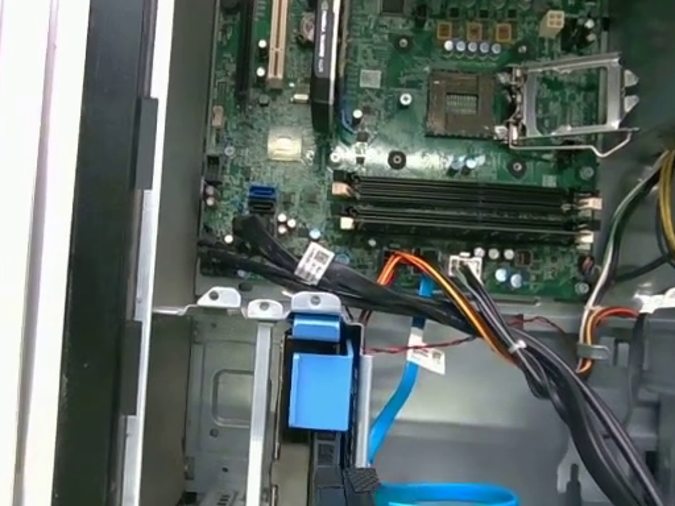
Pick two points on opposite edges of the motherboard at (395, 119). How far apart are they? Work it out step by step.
True size ≈ 23.9 cm
Endpoints: (210, 104), (601, 136)
Size in pixels = √((601 − 210)² + (136 − 104)²) = 392 px
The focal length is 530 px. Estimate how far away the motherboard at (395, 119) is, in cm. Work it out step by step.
Distance from the camera = focal length × true size / size in pixels = 530 × 23.9 / 392 = 32.3 cm
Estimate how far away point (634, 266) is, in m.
0.330
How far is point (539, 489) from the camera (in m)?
0.335
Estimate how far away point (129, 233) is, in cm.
17.2
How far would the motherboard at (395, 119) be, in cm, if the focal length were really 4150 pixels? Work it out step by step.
Distance from the camera = focal length × true size / size in pixels = 4150 × 23.9 / 392 = 253.0 cm
